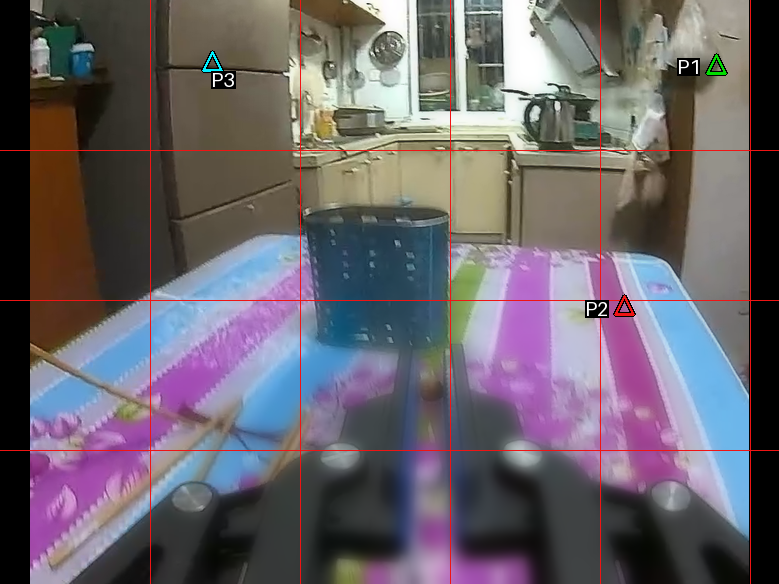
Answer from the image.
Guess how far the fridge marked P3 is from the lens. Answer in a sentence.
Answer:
The distance between the lens and the fridge marked P3 is 103.0 cm.
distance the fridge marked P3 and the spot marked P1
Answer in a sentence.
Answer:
Measured point to point, the fridge marked P3 and the spot marked P1 are 152.3 cm apart.
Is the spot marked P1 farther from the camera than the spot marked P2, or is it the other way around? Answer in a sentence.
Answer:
Checking the spot marked P1 against the spot marked P2, the farther from the camera turns out to be the spot marked P1.
